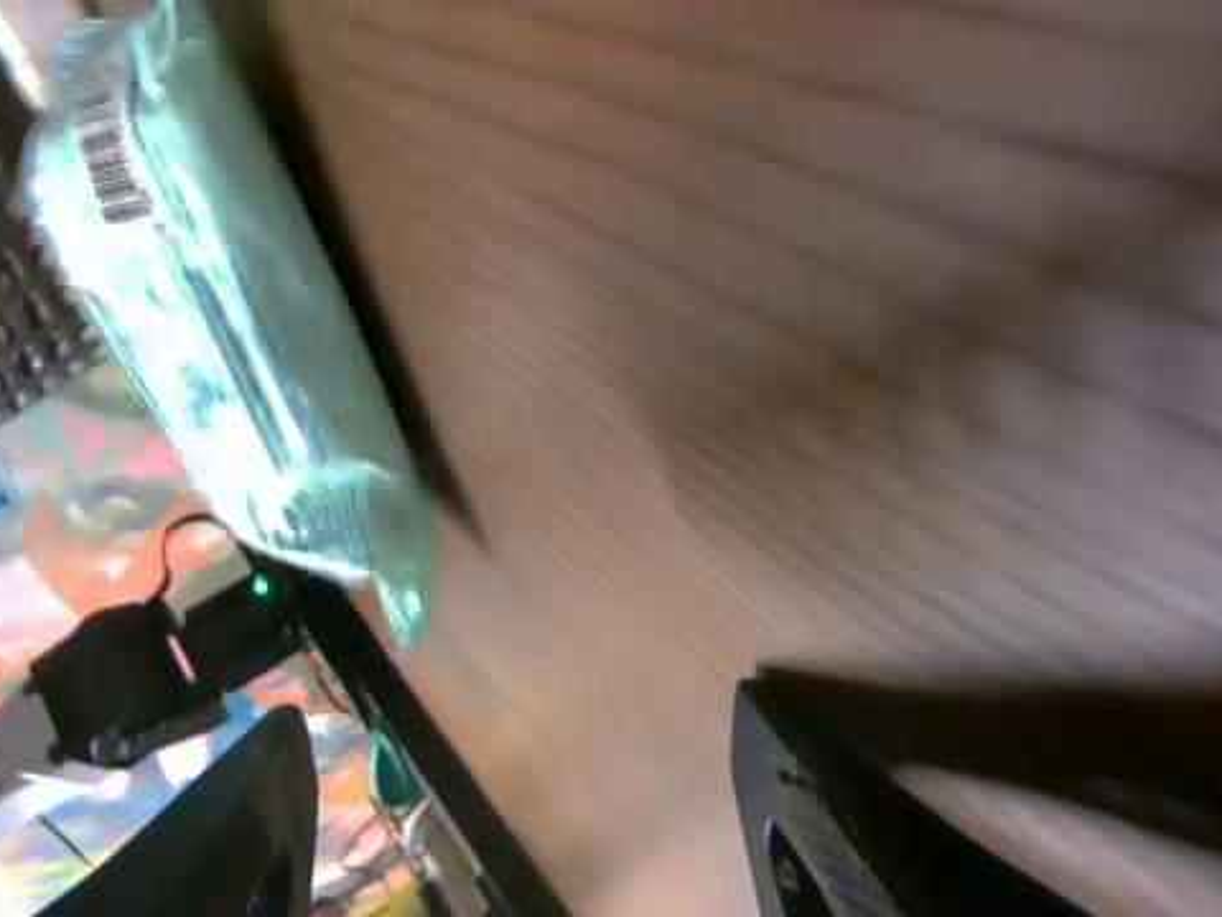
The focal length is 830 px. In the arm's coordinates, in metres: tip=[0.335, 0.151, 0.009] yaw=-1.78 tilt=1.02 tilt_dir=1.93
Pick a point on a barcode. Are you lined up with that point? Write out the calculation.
Barcode: at (115, 169)
Where the gripper would land, going straight down: (673, 635)
Offset right in the image ≈ -0.095 m
Offset up in the image ≈ 0.027 m
Image right, in the arm's axes = (cos(yaw), sin(yaw)) = (cos(-1.78), sin(-1.78)) = (-0.208, -0.978)
Image up, in the arm's axes = (-sin(yaw), cos(yaw)) = (0.978, -0.208)
Move = offset right × image right + offset up × image up = -0.095 × (-0.208, -0.978) + 0.027 × (0.978, -0.208) = (0.046, 0.087) m
Goal = tip + move = (0.335, 0.151) + (0.046, 0.087) = (0.381, 0.238) m
Distance to move = √(0.046² + 0.087²) = 0.098 m
Lined up (within 0.02 m)? 0.098 ≥ 0.02, so no
